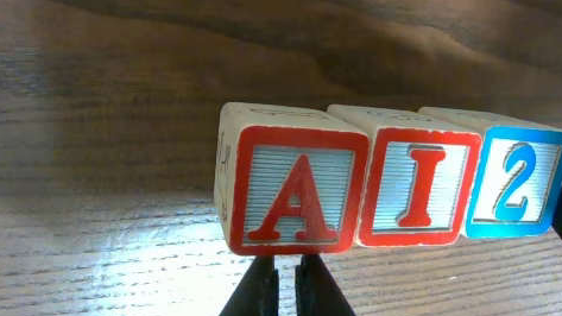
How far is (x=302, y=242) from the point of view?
0.283 ft

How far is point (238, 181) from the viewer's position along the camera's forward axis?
0.078 metres

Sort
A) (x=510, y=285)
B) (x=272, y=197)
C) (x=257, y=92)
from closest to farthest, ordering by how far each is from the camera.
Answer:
(x=272, y=197) < (x=257, y=92) < (x=510, y=285)

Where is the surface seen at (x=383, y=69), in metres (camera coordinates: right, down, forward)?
(0.030, -0.026, 0.112)

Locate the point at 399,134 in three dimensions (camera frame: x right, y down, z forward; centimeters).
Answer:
(2.6, -0.5, 8.5)

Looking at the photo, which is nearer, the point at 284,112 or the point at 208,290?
the point at 284,112

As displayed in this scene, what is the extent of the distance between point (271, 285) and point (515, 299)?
125 mm

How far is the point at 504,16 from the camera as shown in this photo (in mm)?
118

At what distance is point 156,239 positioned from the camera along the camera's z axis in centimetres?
10.9

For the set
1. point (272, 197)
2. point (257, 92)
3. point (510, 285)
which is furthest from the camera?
point (510, 285)

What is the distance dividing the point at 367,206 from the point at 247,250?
2.9 cm

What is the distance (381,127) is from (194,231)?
61mm

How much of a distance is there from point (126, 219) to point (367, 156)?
0.066 m

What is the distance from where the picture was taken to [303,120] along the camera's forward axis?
0.087m

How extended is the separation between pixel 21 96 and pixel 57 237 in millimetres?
37

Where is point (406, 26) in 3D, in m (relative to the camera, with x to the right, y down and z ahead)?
(0.037, -0.038, 0.110)

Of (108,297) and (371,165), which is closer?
(371,165)

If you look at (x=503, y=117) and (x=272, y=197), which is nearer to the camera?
(x=272, y=197)

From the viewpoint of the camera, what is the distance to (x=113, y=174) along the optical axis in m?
0.101

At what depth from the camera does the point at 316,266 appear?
0.085m

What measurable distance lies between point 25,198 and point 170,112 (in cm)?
4.2

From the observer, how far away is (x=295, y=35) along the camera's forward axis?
0.336 feet

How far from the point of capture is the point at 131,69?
0.309 ft
